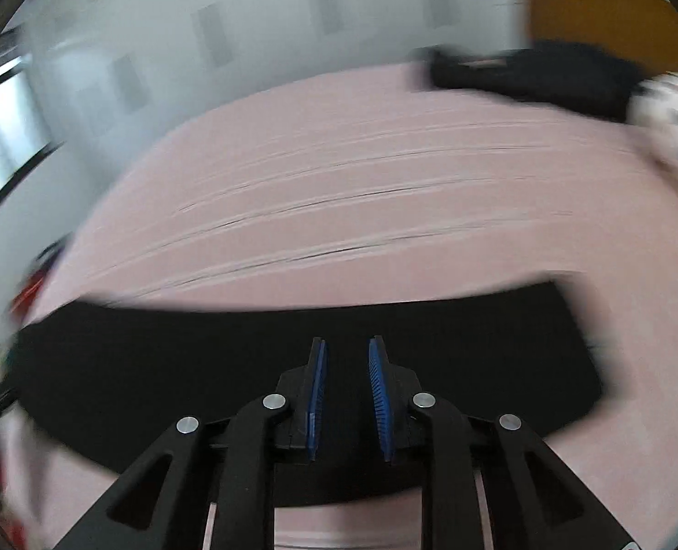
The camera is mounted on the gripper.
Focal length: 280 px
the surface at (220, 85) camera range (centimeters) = 151.8
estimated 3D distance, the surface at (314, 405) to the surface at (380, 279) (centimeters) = 15.1
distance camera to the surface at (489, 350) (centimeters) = 16.6
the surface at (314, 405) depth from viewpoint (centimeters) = 8.5
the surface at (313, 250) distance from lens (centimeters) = 26.2
